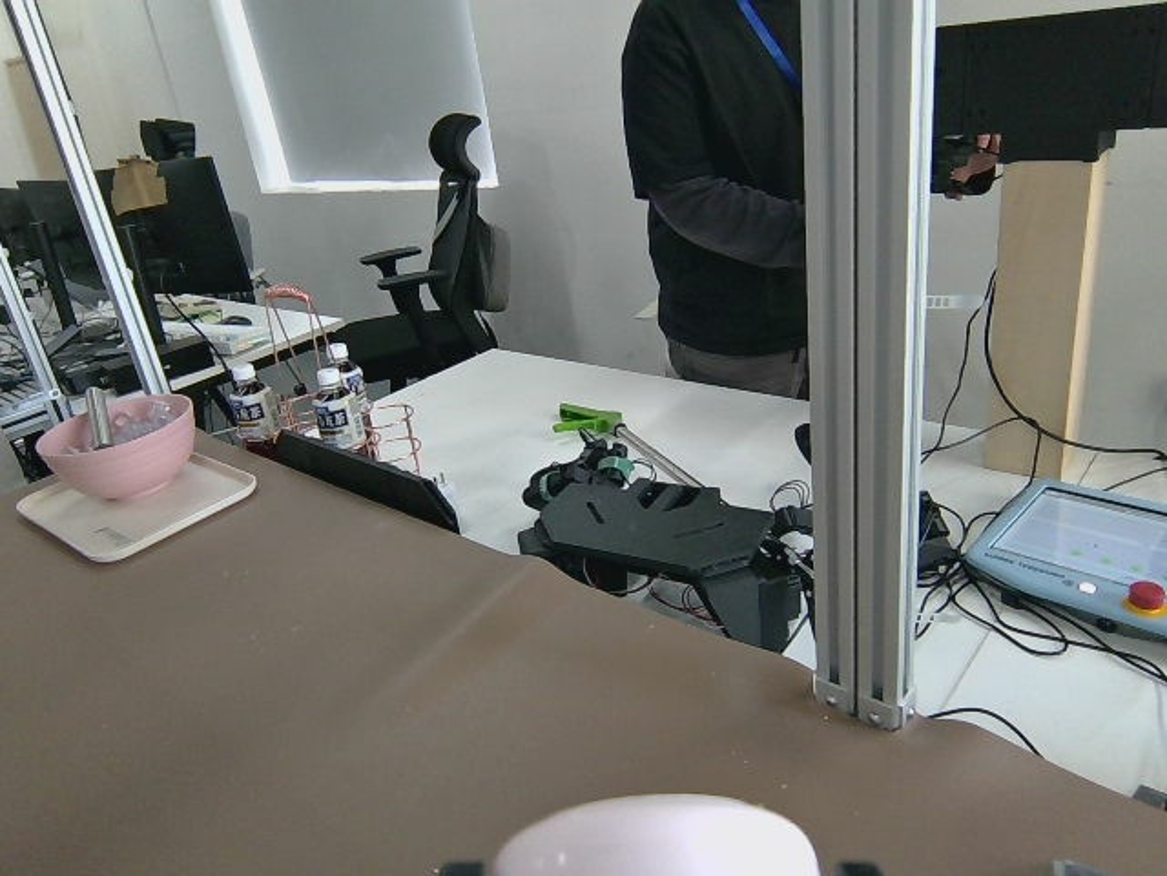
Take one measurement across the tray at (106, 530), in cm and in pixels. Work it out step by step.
Actual span ≈ 26.4 cm
Edge pixels: (46, 530), (254, 486)
Span in the image = √((254 - 46)² + (530 - 486)²) = 213 px
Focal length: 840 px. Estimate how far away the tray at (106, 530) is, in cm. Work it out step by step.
Distance = focal length · actual span / span in the image = 840 · 26.4 / 213 = 104.1 cm
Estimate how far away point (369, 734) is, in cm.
68.1
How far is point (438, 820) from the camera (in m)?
0.59
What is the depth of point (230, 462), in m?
1.22
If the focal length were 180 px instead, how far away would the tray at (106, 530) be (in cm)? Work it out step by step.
Distance = focal length · actual span / span in the image = 180 · 26.4 / 213 = 22.3 cm
